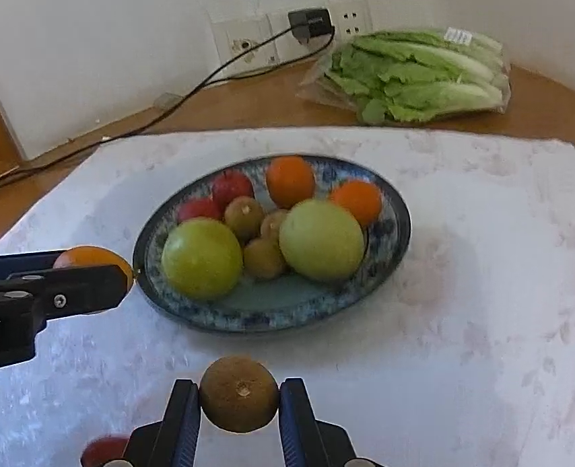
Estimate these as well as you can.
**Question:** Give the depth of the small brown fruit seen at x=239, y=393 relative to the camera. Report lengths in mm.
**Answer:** 109 mm

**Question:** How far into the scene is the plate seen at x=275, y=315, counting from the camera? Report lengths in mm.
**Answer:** 215 mm

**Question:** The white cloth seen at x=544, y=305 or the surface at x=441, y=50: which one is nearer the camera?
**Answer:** the white cloth seen at x=544, y=305

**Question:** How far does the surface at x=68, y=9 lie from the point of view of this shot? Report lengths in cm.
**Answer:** 45.8 cm

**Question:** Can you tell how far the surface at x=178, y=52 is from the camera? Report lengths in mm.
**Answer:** 561 mm

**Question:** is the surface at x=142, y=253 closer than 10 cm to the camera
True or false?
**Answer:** false

